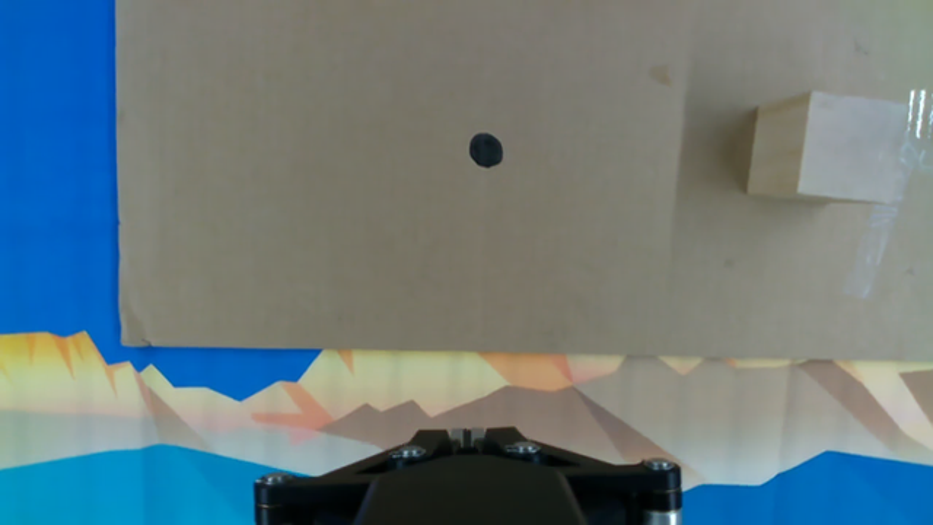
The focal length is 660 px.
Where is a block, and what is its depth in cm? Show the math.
Position in the image: (831, 137)
Opposite edges: (825, 200), (833, 96)
Span in the image = √((833 − 825)² + (200 − 96)²) = 104 px
Real span ≈ 6.0 cm
Distance = focal length × real span / span in the image = 660 × 6.0 / 104 = 38.1 cm
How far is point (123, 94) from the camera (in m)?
0.41
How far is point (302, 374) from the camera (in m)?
0.44
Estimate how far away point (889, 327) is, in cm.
46.1
